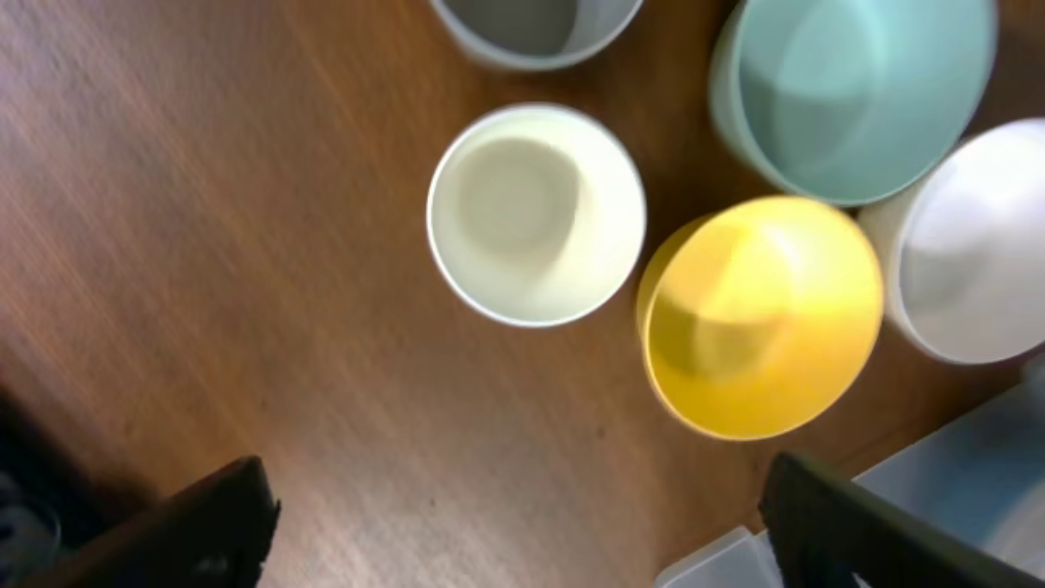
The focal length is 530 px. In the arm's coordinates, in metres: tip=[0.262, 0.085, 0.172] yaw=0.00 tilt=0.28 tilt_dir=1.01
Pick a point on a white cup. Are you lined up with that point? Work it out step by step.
White cup: pixel (534, 190)
Going straight down, the gripper lands at: (470, 283)
Gap right in the image ≈ 0.030 m
Gap up in the image ≈ 0.047 m
Image right, in the arm's axes = (cos(yaw), sin(yaw)) = (cos(0.00), sin(0.00)) = (1.000, 0.000)
Image up, in the arm's axes = (-sin(yaw), cos(yaw)) = (0.000, 1.000)
Move = gap right × image right + gap up × image up = 0.030 × (1.000, 0.000) + 0.047 × (0.000, 1.000) = (0.030, 0.047) m
Goal = tip + move = (0.262, 0.085) + (0.030, 0.047) = (0.292, 0.132) m
Distance to move = √(0.030² + 0.047²) = 0.056 m
Lined up (within 0.02 m)? 0.056 ≥ 0.02, so no
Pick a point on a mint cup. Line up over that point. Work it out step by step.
Mint cup: pixel (851, 75)
Going straight down, the gripper lands at: (470, 283)
Gap right in the image ≈ 0.196 m
Gap up in the image ≈ 0.105 m
Image right, in the arm's axes = (cos(yaw), sin(yaw)) = (cos(0.00), sin(0.00)) = (1.000, 0.000)
Image up, in the arm's axes = (-sin(yaw), cos(yaw)) = (0.000, 1.000)
Move = gap right × image right + gap up × image up = 0.196 × (1.000, 0.000) + 0.105 × (0.000, 1.000) = (0.196, 0.105) m
Goal = tip + move = (0.262, 0.085) + (0.196, 0.105) = (0.458, 0.190) m
Distance to move = √(0.196² + 0.105²) = 0.222 m
Lined up already (within 0.02 m)? 0.222 ≥ 0.02, so no
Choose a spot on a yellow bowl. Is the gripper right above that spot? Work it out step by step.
Yellow bowl: pixel (760, 288)
Going straight down, the gripper lands at: (470, 283)
Gap right in the image ≈ 0.157 m
Gap up in the image ≈ -0.006 m
Image right, in the arm's axes = (cos(yaw), sin(yaw)) = (cos(0.00), sin(0.00)) = (1.000, 0.000)
Image up, in the arm's axes = (-sin(yaw), cos(yaw)) = (0.000, 1.000)
Move = gap right × image right + gap up × image up = 0.157 × (1.000, 0.000) + (-0.006) × (0.000, 1.000) = (0.157, -0.006) m
Goal = tip + move = (0.262, 0.085) + (0.157, -0.006) = (0.419, 0.079) m
Distance to move = √(0.157² + (-0.006)²) = 0.157 m
Lined up (within 0.02 m)? 0.157 ≥ 0.02, so no
